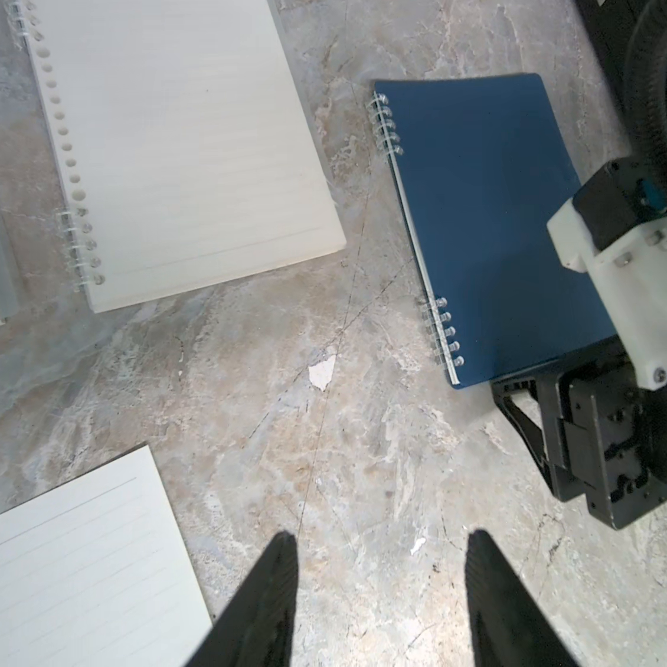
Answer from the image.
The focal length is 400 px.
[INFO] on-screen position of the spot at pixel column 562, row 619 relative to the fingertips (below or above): Below
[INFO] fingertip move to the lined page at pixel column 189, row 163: 12 centimetres to the left, 6 centimetres up and 20 centimetres forward
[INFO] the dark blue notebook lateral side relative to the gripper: Right
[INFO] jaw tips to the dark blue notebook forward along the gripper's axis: 25 centimetres
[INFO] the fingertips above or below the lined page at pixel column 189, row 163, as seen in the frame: Below
